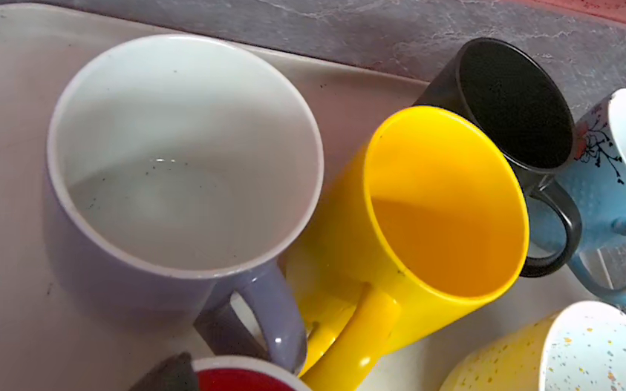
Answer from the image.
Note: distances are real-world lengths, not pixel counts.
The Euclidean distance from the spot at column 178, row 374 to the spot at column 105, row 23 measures 0.225 meters.
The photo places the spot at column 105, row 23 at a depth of 0.283 meters.
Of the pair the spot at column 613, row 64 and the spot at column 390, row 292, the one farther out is the spot at column 613, row 64.
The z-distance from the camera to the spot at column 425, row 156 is 0.236 meters.
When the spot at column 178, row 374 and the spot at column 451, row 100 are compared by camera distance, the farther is the spot at column 451, row 100.
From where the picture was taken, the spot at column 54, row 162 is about 0.172 meters away.
